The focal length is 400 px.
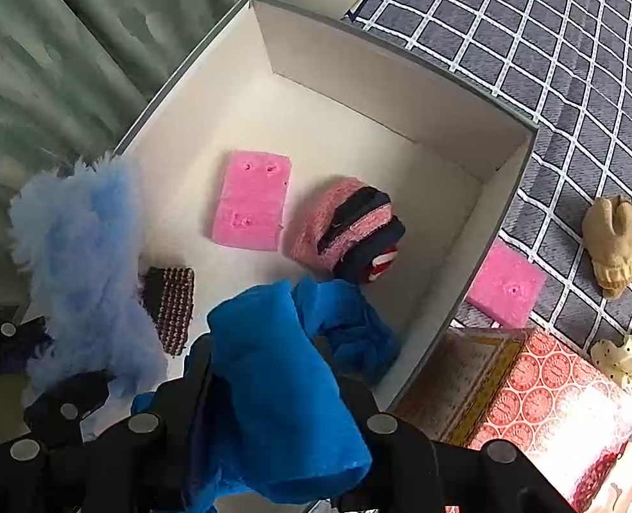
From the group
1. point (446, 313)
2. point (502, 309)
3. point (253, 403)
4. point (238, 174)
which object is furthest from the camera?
point (238, 174)

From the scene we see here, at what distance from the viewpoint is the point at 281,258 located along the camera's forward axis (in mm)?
284

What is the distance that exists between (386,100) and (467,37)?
14.0 cm

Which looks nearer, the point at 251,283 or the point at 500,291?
the point at 500,291

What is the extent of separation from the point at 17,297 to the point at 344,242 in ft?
2.956

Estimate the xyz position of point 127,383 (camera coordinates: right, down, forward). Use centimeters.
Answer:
(-8.0, 5.6, 15.1)

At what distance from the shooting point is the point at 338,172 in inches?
11.46

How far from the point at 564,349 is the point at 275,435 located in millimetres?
115

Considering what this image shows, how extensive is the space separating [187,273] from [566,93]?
36.8 cm

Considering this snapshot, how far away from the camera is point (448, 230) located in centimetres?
28.0

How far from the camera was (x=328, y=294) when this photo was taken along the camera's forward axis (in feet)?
0.734

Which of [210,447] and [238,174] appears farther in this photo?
[238,174]

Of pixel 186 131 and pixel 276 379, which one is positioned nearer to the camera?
pixel 276 379

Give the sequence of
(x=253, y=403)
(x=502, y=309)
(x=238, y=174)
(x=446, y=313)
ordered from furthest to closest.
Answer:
(x=238, y=174) > (x=502, y=309) > (x=446, y=313) > (x=253, y=403)

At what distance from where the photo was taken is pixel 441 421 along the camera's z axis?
0.157m

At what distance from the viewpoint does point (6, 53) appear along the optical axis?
16.59 inches

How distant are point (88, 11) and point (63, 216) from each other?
24.02 inches

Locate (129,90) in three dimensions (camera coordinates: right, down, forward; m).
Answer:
(-0.372, -0.342, 0.689)

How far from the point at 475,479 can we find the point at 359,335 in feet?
0.537

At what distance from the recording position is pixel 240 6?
0.220 metres

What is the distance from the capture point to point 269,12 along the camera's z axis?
0.229 m

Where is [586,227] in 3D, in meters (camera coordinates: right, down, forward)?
(0.221, -0.021, 0.266)

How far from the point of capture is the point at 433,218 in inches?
11.08
